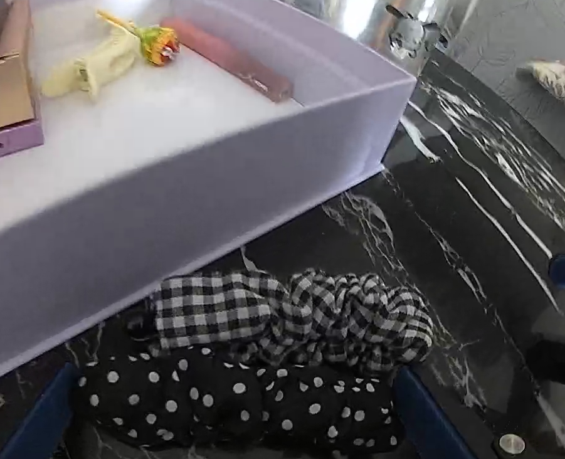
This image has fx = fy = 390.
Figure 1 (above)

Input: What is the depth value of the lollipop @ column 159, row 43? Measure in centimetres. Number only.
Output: 21
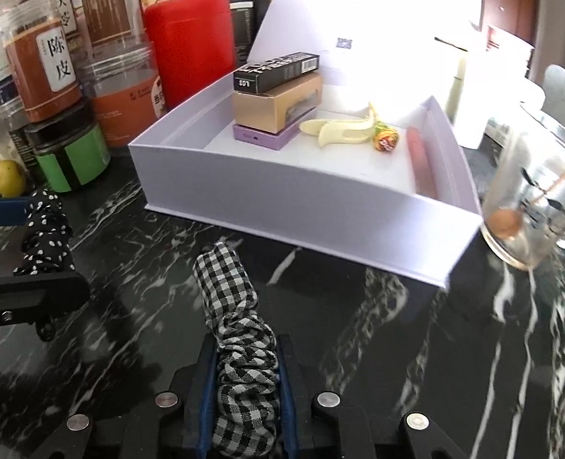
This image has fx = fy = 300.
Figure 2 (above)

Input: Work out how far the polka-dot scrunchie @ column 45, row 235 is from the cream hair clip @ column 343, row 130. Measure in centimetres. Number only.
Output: 25
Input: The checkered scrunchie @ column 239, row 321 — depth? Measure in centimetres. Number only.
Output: 10
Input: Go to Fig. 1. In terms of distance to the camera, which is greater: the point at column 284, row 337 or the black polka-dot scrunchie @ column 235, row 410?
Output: point at column 284, row 337
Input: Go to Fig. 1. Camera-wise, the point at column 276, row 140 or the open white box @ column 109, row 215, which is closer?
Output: open white box @ column 109, row 215
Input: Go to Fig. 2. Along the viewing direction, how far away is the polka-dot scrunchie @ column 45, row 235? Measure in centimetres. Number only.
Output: 11
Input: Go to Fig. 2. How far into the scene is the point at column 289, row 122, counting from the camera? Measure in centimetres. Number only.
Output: 27
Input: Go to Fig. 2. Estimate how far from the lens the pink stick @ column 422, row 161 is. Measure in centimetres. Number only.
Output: 25
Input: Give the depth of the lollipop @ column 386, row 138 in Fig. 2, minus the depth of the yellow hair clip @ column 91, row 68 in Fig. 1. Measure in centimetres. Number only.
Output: 8
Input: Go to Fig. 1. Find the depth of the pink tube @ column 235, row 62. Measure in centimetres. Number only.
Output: 24
